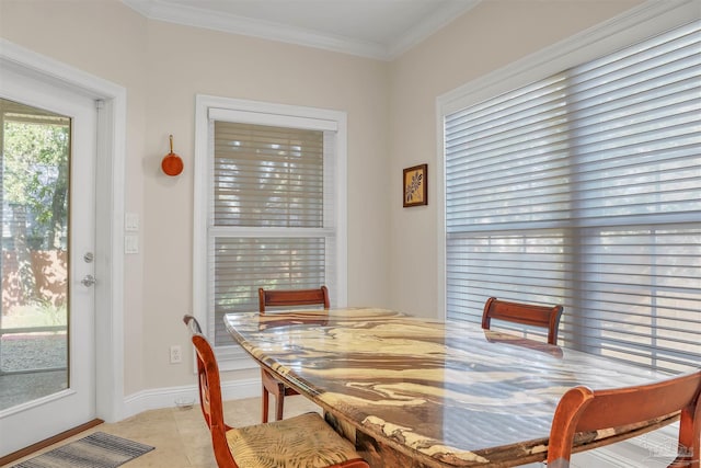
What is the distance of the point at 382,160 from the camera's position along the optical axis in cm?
395

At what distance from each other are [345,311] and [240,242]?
1.48 m

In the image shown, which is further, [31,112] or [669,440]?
[31,112]

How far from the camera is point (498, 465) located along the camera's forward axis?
738mm

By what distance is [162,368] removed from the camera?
3.15m

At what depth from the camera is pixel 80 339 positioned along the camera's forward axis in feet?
9.15

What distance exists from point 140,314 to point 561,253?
8.56 ft

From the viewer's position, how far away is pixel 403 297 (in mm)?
3740

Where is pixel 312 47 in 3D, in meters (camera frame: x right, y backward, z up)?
(-0.30, -3.67, 1.47)

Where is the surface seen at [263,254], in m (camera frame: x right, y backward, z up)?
(-0.67, -3.54, -0.16)

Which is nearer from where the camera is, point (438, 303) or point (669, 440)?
point (669, 440)

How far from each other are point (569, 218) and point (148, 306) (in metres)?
2.64

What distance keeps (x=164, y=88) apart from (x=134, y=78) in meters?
0.21

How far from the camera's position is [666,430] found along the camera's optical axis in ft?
6.28

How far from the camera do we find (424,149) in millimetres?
3504

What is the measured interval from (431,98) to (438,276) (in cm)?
132

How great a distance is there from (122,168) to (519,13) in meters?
2.57

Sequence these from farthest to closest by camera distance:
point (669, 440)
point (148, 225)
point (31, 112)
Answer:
point (148, 225)
point (31, 112)
point (669, 440)

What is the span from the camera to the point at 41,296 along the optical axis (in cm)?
259

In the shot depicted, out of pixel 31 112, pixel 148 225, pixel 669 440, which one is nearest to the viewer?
pixel 669 440

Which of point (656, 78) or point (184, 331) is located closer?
point (656, 78)

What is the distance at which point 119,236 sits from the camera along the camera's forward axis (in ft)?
9.61

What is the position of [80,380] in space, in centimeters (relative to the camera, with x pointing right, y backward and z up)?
(-162, -279, -88)
